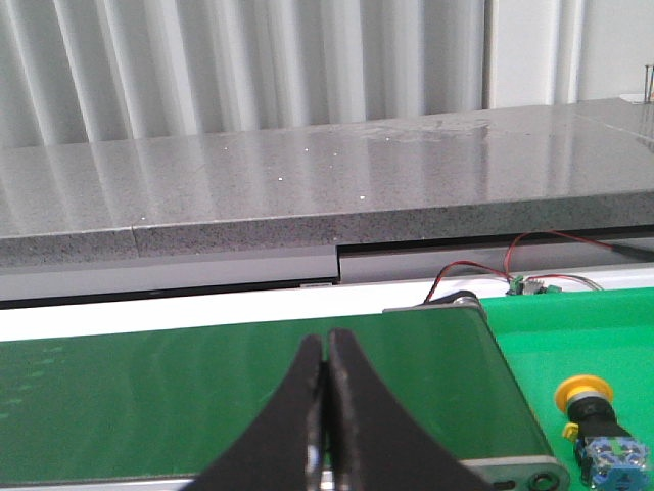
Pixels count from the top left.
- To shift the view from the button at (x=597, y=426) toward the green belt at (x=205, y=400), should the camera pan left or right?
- left
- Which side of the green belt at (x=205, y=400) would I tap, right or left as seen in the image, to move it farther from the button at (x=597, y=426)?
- right
